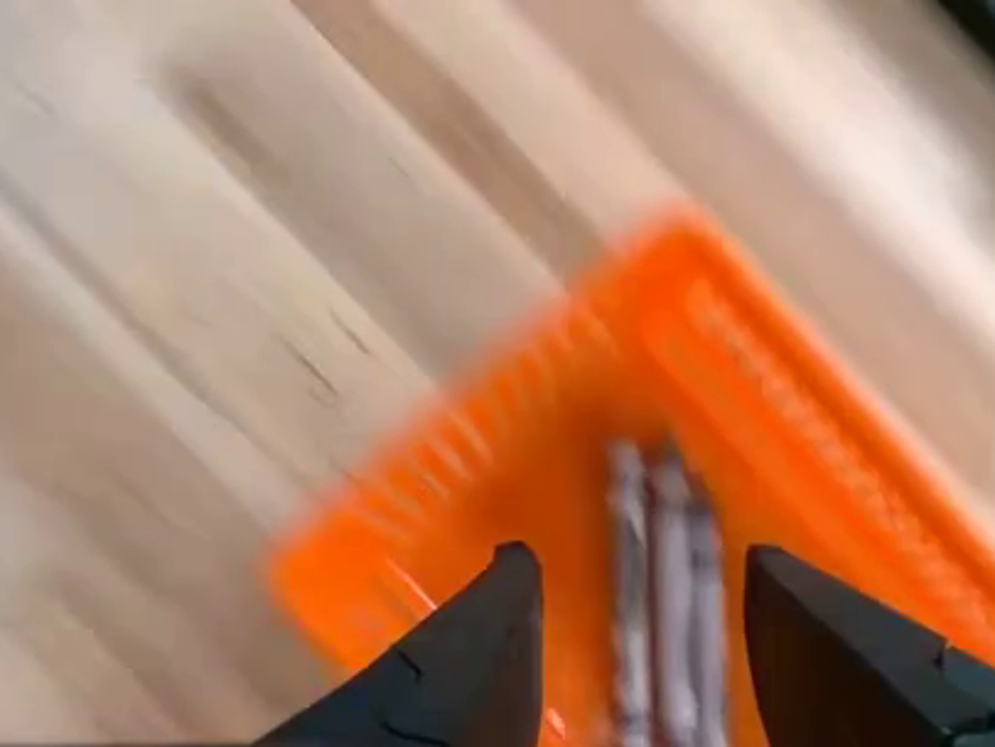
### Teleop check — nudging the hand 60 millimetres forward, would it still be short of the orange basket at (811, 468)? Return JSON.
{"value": true}

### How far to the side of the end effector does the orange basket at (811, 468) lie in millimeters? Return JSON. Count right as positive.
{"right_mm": 45}

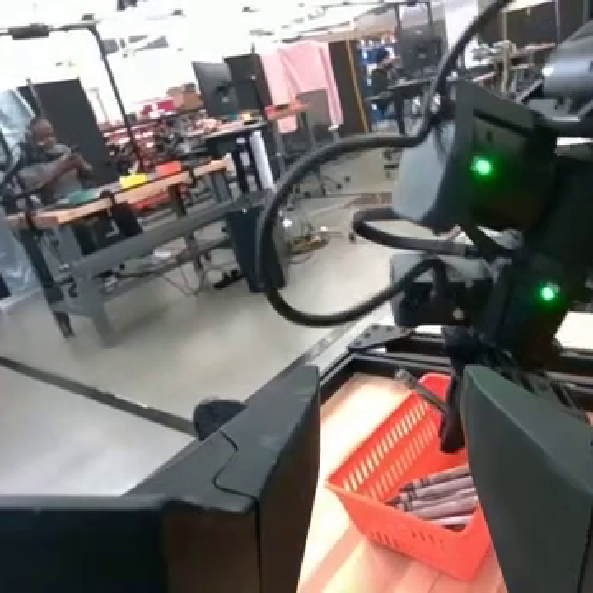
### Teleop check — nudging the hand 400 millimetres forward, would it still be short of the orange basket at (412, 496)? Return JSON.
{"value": false}

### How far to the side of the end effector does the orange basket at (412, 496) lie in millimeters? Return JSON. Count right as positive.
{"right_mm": 37}

